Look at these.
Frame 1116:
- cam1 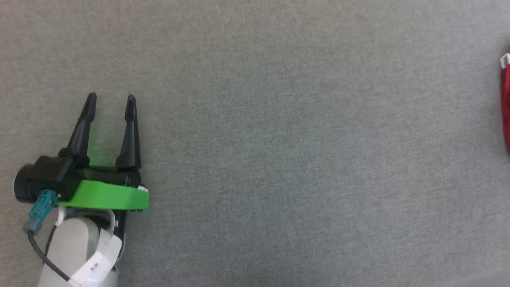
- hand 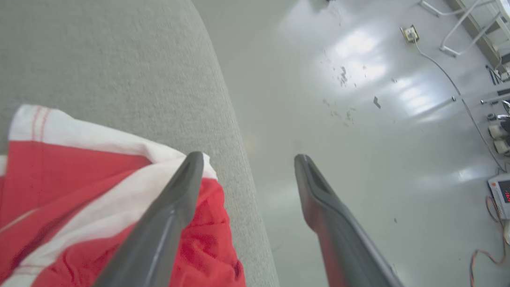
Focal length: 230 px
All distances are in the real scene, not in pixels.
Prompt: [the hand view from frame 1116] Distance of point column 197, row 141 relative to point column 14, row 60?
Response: Roughly 15.4 centimeters.

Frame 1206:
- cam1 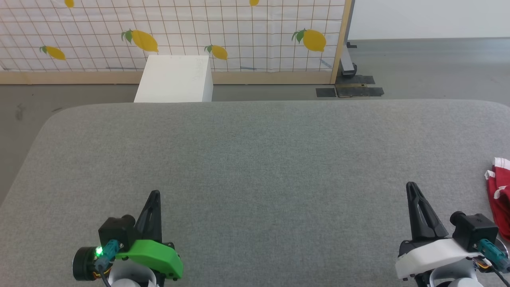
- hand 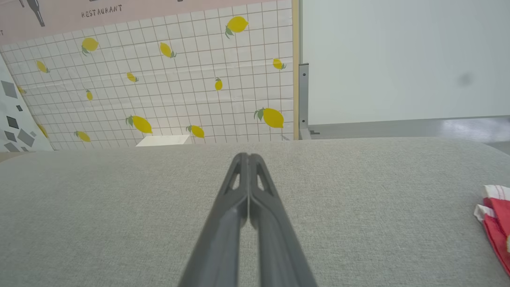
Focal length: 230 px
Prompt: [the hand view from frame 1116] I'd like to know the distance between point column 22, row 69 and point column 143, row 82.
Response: Roughly 8.7 centimeters.

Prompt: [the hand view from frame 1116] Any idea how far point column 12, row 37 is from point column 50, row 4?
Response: Roughly 4.9 centimeters.

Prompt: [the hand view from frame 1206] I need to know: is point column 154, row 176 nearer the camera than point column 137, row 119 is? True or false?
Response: True.

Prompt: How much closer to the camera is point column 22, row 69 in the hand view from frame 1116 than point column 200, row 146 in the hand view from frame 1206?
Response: 31.1 centimeters.

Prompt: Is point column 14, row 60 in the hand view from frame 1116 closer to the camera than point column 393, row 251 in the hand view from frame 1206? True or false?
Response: True.

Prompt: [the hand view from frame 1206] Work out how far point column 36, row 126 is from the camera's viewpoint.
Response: Roughly 108.1 centimeters.

